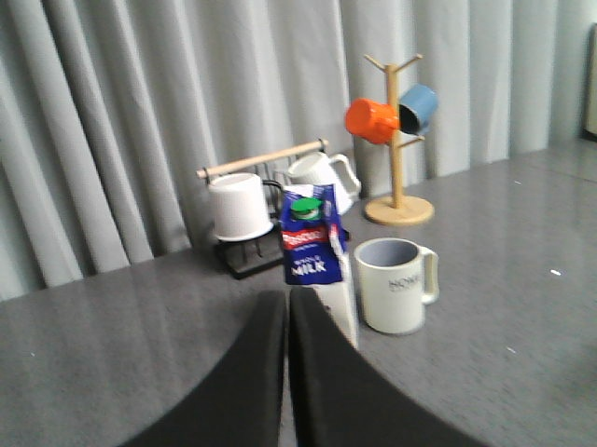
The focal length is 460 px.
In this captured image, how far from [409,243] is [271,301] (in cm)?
52.4

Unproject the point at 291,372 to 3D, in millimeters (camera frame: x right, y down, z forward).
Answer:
(-2, 37, 101)

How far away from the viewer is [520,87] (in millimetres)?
1032

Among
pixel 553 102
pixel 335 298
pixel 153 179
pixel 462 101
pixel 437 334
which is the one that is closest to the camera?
pixel 335 298

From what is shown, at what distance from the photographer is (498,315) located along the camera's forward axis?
57.2 centimetres

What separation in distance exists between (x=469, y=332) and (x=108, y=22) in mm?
706

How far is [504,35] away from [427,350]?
0.728 m

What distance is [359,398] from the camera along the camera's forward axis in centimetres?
6.9

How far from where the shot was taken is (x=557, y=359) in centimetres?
48.7

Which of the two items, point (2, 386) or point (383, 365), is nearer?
point (383, 365)

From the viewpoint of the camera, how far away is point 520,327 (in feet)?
1.786

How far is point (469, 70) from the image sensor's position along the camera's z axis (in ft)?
3.222

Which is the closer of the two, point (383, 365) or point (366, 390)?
point (366, 390)

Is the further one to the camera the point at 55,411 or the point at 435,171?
the point at 435,171

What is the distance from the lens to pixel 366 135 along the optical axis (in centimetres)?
84.5

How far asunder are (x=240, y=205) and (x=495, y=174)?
0.592 meters

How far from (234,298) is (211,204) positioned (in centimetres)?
15.3

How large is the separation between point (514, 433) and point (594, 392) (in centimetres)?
9.5

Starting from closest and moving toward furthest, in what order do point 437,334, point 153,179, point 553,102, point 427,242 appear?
point 437,334
point 427,242
point 153,179
point 553,102

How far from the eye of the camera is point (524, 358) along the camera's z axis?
0.497 metres

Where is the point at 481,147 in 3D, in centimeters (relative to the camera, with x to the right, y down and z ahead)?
(41.6, -12.6, 104.7)

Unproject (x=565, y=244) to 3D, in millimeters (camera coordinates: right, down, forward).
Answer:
(398, 62, 688)

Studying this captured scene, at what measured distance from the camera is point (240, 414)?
0.064 meters
